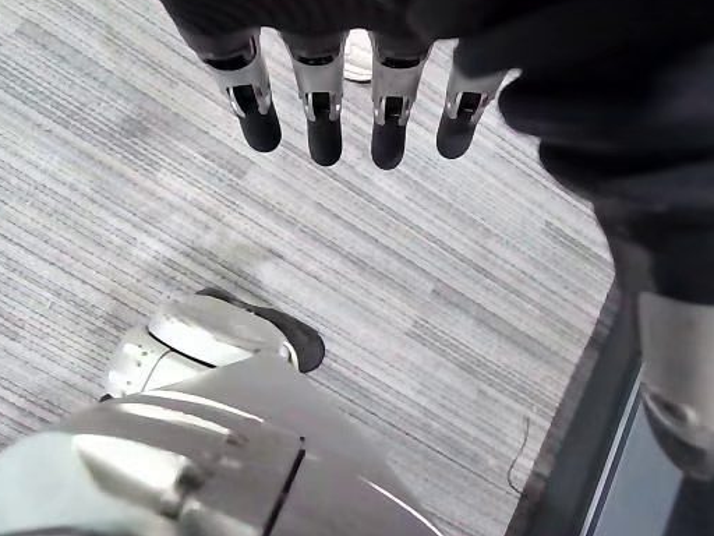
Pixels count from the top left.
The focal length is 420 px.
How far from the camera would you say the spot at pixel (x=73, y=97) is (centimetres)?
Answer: Somewhere near 56.0 cm.
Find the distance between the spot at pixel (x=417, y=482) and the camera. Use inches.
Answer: Maybe 22.5 in.
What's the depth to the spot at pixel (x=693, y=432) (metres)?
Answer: Approximately 0.083 m.
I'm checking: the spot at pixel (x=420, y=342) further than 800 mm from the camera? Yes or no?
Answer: no
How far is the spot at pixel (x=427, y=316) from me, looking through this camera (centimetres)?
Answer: Around 60.5 cm.
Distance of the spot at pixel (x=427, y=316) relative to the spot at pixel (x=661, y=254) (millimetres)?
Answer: About 547 mm apart.
